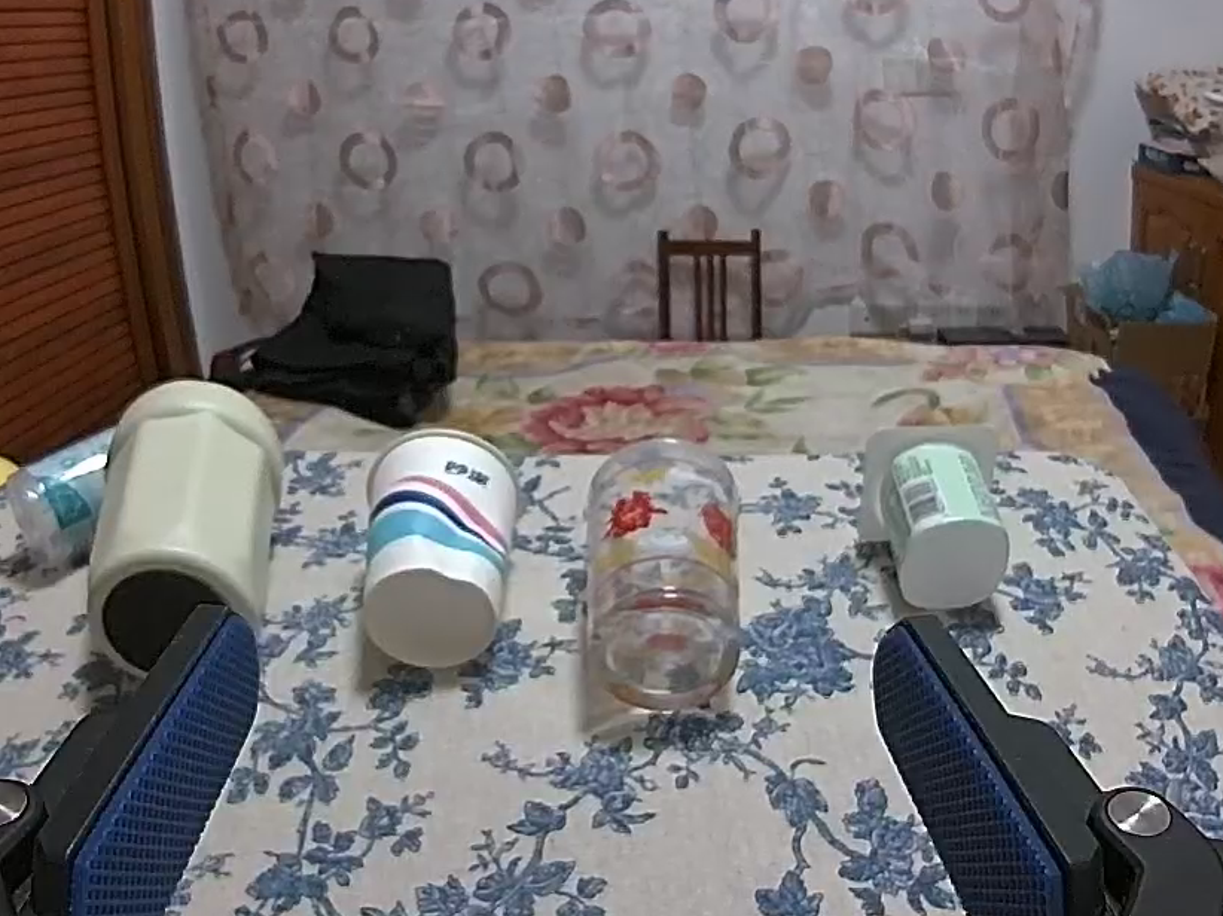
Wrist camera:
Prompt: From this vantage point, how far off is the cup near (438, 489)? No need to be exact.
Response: approximately 36 cm

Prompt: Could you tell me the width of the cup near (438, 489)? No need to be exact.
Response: approximately 5 cm

